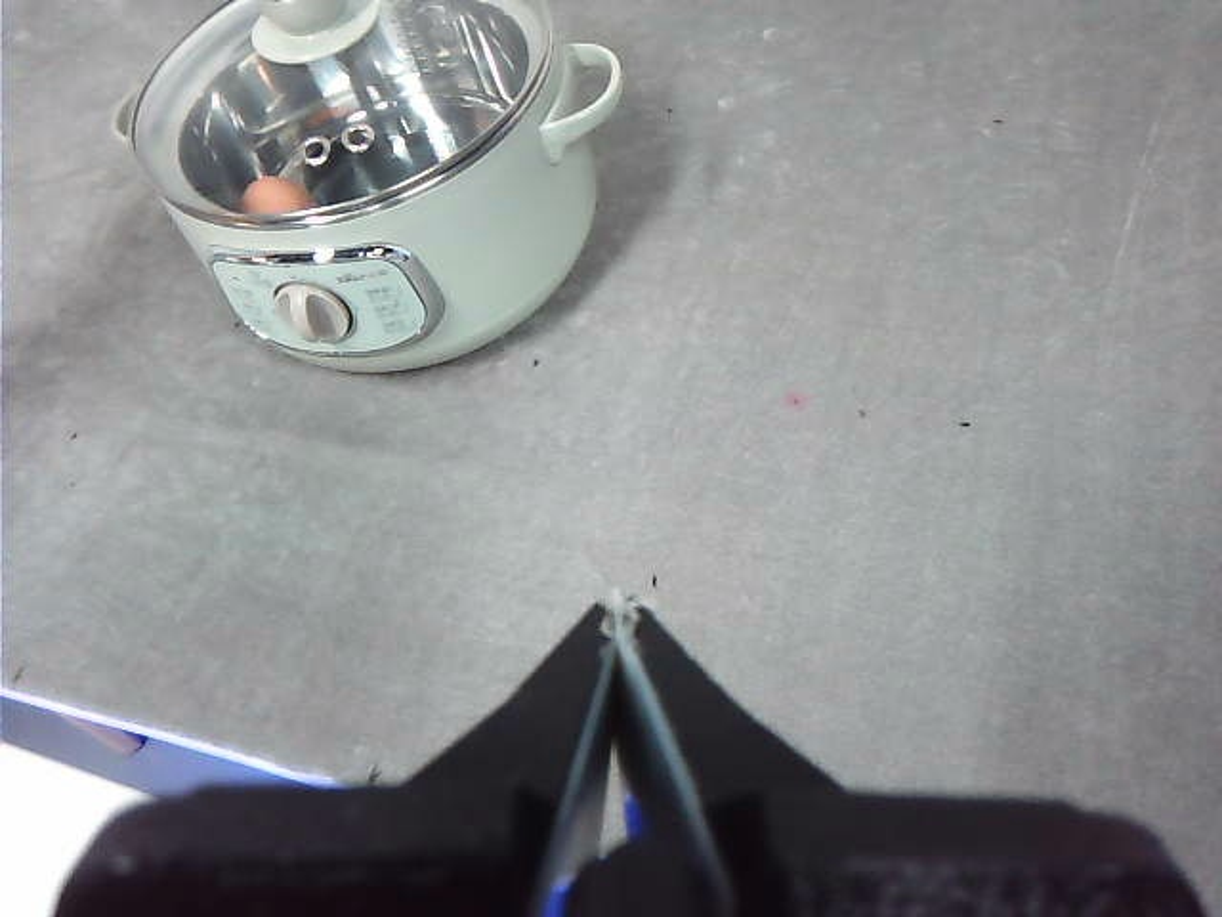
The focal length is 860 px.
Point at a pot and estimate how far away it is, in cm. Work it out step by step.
Pixel: (392, 251)
Endpoints: (155, 186), (594, 186)
Size in the image = 594 - 155 = 439 px
True size ≈ 23.7 cm
Depth = focal length · true size / size in the image = 860 · 23.7 / 439 = 46.4 cm
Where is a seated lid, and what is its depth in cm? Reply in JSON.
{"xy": [354, 98], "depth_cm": 53.9}
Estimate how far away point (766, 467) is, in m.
0.461
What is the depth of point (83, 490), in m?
0.521
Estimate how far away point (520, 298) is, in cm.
49.9
